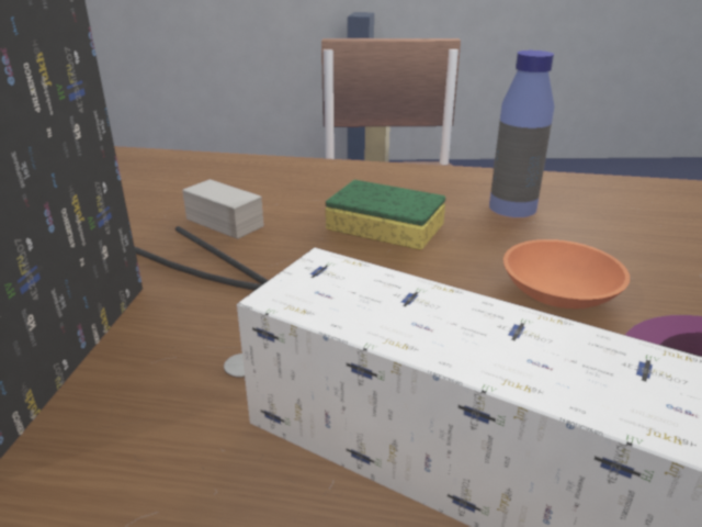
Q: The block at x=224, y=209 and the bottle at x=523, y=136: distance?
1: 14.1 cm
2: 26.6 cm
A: 2
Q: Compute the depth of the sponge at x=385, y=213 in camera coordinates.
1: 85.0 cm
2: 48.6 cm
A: 2
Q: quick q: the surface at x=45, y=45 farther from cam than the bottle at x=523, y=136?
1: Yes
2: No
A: 2
